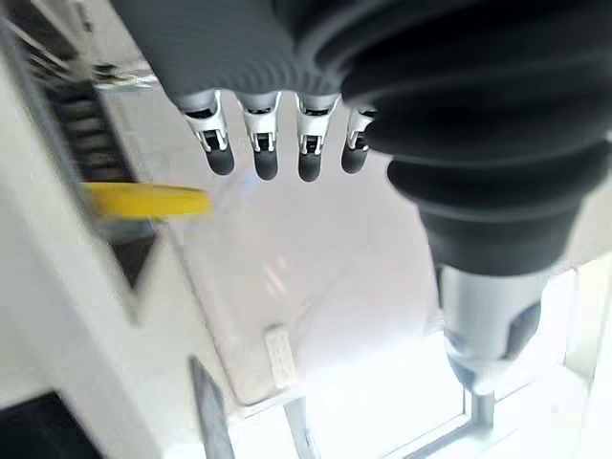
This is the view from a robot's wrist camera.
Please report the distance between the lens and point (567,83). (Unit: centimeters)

~4.8 cm

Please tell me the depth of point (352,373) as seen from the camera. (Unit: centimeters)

~108.8 cm

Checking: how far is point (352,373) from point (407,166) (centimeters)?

~113.6 cm

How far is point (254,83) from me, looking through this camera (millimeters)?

~80 mm

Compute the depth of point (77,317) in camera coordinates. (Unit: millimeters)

~231 mm

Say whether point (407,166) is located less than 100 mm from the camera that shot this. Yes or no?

Yes

